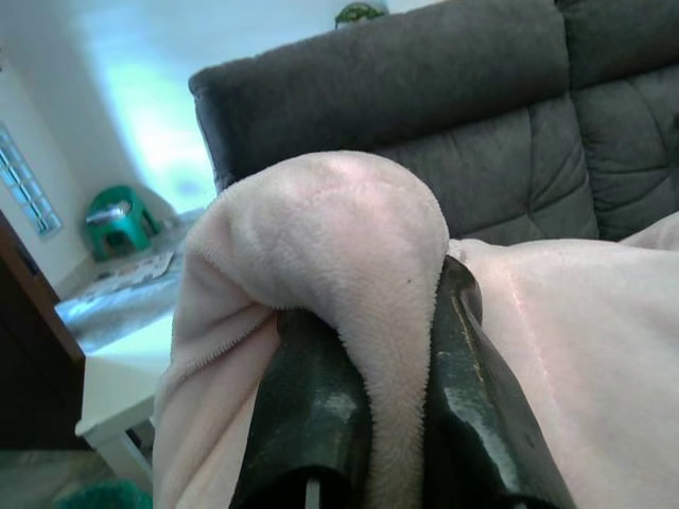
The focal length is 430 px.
Operator: What's the distance to pixel (224,399) from the camera position, in inches? Just the number.
Robot: 4.1
Operator: So how far away from us is pixel (32,286) in this picture, in inches? Just the number.
Robot: 40.8
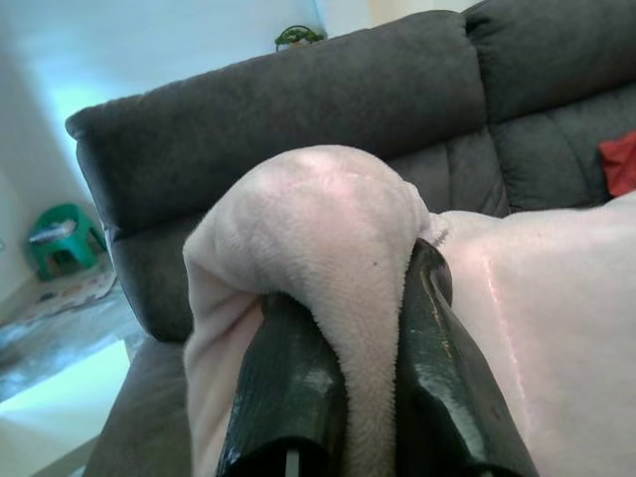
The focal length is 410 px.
Operator: What's the distance to pixel (475,299) from the camera position, in inches? Just the number.
Robot: 3.8
Operator: So how far away from us is pixel (234,147) in this picture, in inches? Just the number.
Robot: 24.0
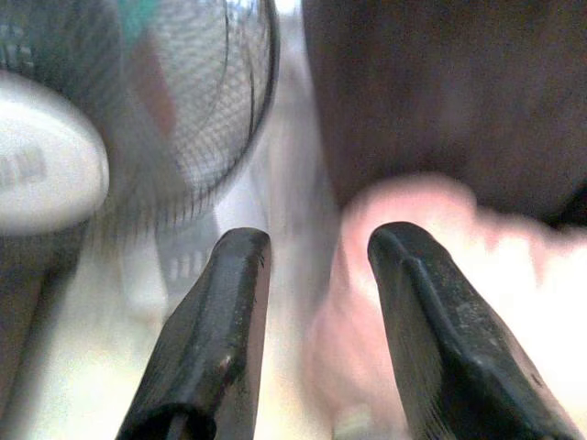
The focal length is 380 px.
Operator: What's the distance to pixel (463,169) from the camera position, in inches? Just the number.
Robot: 10.3
Operator: So how far away from us is pixel (465,201) in this picture, in inches? Just the number.
Robot: 9.9
